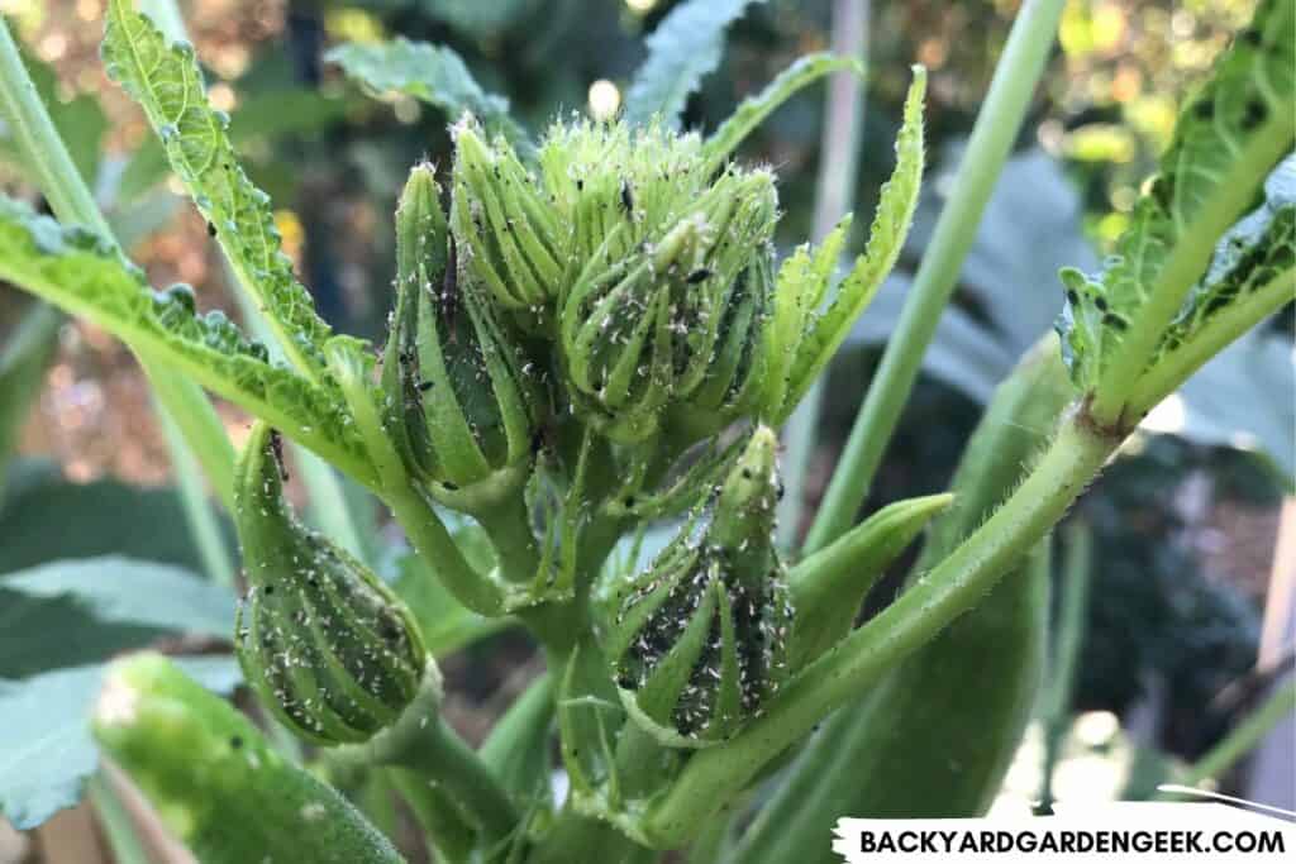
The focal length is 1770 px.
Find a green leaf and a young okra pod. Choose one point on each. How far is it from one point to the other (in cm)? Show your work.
Green leaf: at (872, 256), depth ≈ 13.6 cm
Young okra pod: at (318, 617), depth ≈ 13.4 cm
Offset across the image ≈ 5.1 cm
Depth offset = 13.6 − 13.4 = 0.2 cm
Straight-line distance = √(offset across the image² + depth offset²) = √(5.1² + 0.2²) = 5.1 cm
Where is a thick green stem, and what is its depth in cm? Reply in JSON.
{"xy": [889, 633], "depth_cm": 13.4}
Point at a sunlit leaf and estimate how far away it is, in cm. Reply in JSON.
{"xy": [429, 80], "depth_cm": 18.2}
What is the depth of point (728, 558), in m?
0.129
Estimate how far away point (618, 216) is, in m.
0.136
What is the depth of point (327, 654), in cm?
13.4
